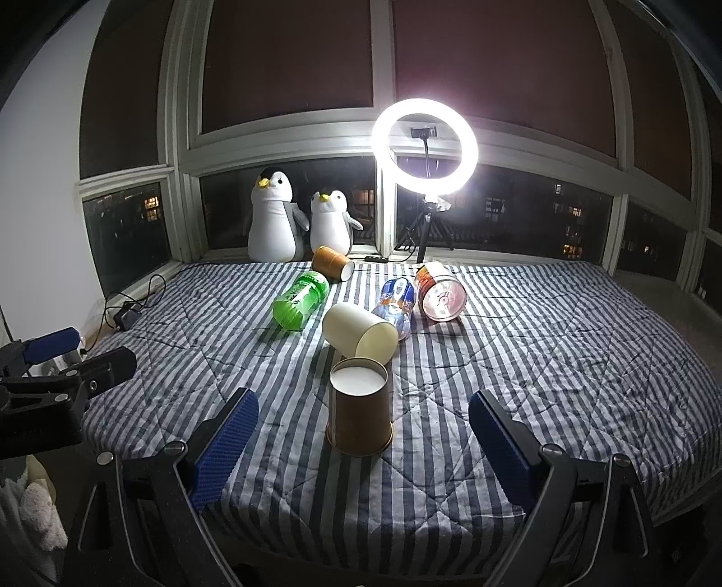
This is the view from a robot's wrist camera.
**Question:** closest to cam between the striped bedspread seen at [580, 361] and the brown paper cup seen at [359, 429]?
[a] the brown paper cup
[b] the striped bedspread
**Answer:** a

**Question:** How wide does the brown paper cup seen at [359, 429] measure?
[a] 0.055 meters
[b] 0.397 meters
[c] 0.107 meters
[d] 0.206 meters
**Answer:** a

